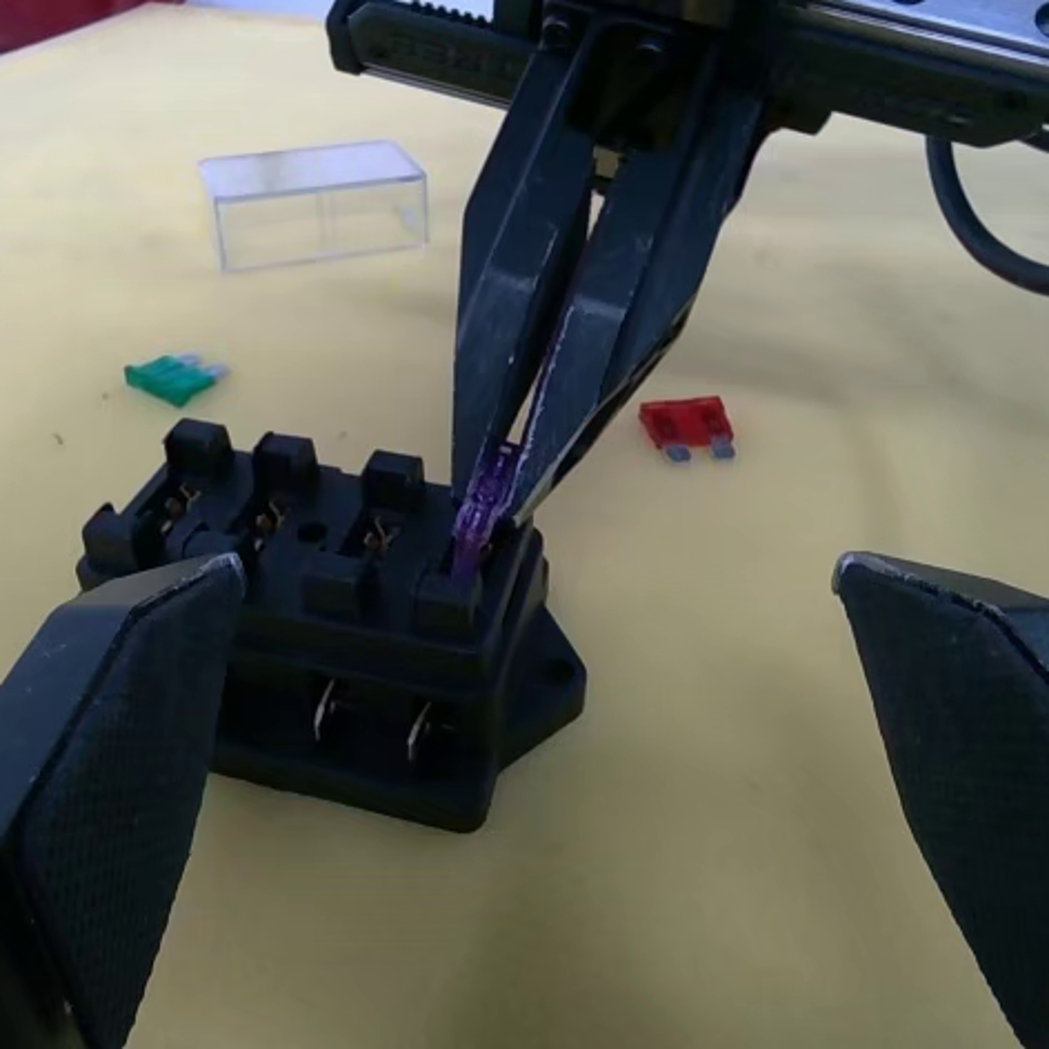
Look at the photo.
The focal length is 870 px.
What's the actual width across the red fuse near (685, 423)? I need it in centimeters. Format: JSON
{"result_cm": 2.1}
Would you say the red fuse near (685, 423) or the black fuse box near (338, 627) is farther from the camera? Format: JSON
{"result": "red fuse"}
Estimate depth: the green fuse near (167, 378). I need it in centimeters. Format: JSON
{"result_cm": 22.4}
